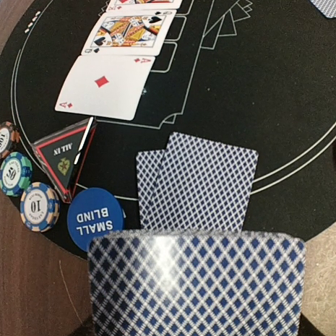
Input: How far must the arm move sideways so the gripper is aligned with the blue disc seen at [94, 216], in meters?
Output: left: 0.074 m
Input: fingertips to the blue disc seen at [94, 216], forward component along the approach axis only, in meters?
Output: 0.075 m
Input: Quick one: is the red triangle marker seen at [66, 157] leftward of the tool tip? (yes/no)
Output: yes
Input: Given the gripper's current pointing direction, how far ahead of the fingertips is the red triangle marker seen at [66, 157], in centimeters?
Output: 10.3 cm
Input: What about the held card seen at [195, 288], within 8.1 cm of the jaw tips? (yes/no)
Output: yes
